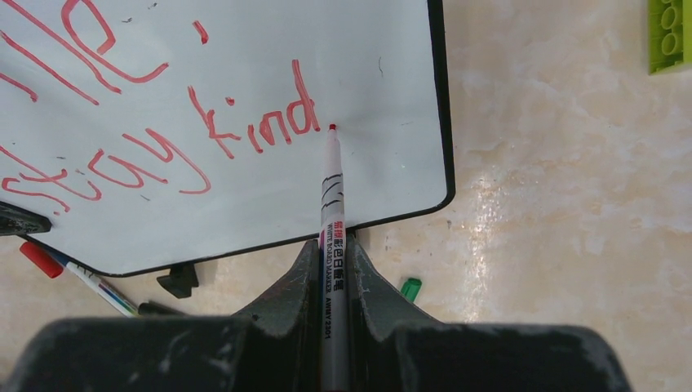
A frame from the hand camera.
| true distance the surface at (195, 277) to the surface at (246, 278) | 0.047 m |
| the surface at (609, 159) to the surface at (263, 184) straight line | 0.243 m |
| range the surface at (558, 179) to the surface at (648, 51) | 0.102 m |
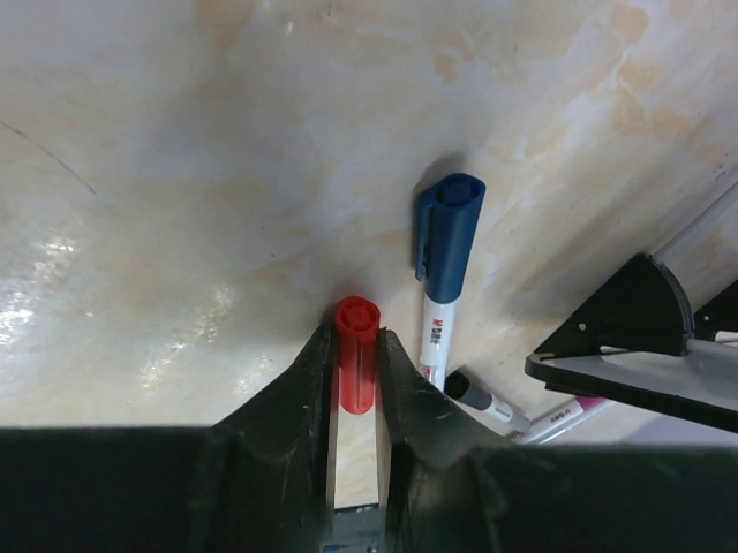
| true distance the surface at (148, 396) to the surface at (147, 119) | 0.086 m |
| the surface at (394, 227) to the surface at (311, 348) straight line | 0.037 m |
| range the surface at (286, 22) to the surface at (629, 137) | 0.106 m |
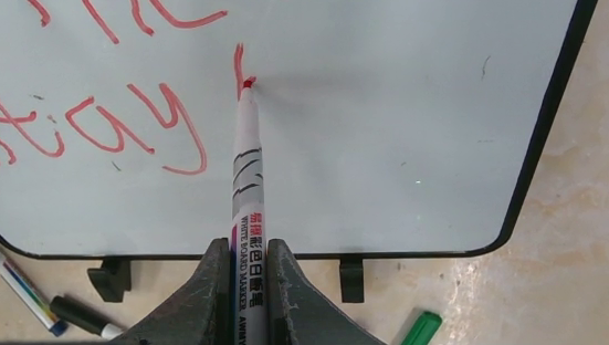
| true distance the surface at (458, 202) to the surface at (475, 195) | 0.009 m |
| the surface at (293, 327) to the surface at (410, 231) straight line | 0.177 m |
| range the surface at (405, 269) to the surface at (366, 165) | 0.107 m |
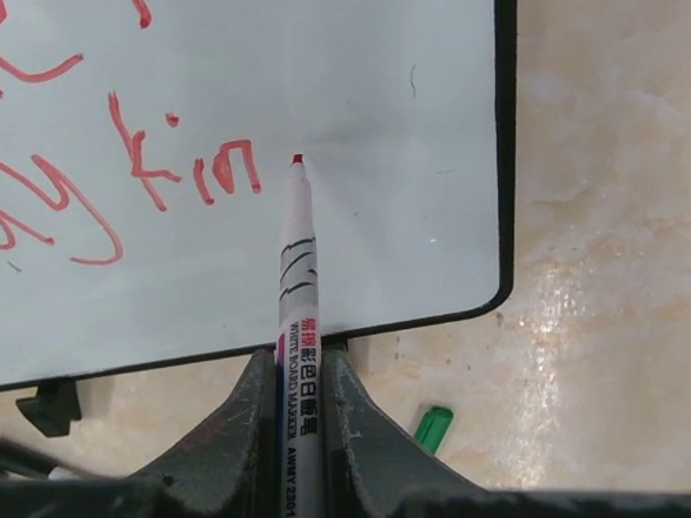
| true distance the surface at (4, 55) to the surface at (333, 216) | 0.115 m |
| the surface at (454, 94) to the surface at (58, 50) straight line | 0.116 m |
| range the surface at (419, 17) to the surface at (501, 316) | 0.162 m |
